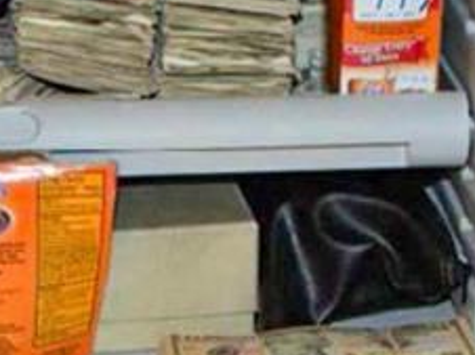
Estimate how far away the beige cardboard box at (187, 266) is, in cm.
138.9
